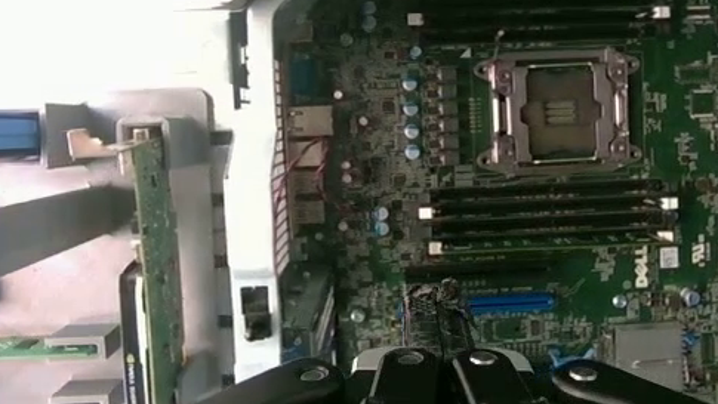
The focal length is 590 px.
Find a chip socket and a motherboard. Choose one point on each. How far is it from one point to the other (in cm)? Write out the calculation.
Chip socket: at (560, 101), depth ≈ 35.7 cm
Motherboard: at (549, 138), depth ≈ 35.8 cm
Difference across the image ≈ 2.4 cm
Depth difference = 35.8 - 35.7 = 0.1 cm
Distance = √(difference across the image² + depth difference²) = √(2.4² + 0.1²) = 2.4 cm
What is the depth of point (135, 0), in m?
0.369
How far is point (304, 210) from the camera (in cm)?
34.1
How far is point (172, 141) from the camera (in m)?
0.332
